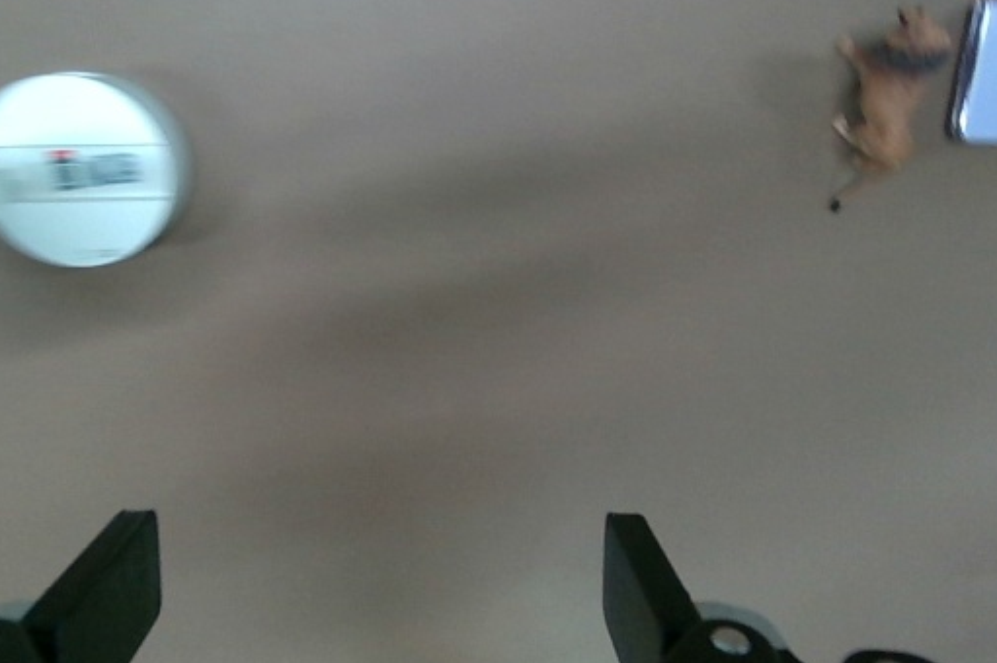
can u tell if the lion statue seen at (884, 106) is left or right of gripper Right
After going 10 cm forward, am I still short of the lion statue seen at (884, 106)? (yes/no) Yes
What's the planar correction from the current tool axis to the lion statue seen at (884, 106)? Right: 27.6 cm, then up: 11.9 cm
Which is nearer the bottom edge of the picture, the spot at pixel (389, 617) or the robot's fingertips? The spot at pixel (389, 617)
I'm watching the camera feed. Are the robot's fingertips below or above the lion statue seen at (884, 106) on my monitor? Below
